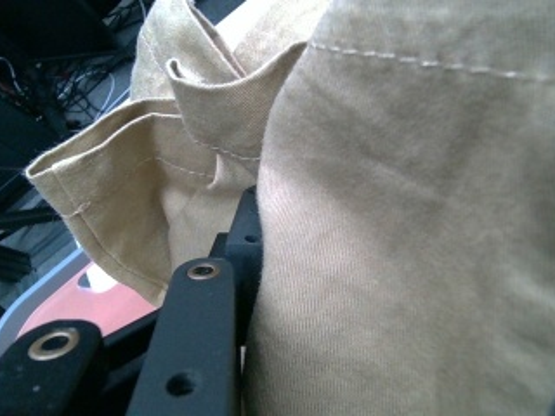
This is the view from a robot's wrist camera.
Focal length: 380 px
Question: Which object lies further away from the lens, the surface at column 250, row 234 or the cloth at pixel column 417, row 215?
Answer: The surface at column 250, row 234.

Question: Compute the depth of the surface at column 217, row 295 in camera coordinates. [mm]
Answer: Around 67 millimeters.

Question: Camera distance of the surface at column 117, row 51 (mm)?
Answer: Around 1554 millimeters.

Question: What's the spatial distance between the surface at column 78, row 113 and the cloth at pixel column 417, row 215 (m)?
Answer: Around 1.827 meters.

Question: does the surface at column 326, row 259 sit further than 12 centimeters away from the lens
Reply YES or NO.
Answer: NO.

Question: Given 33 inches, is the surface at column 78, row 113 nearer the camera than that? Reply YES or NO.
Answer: NO.

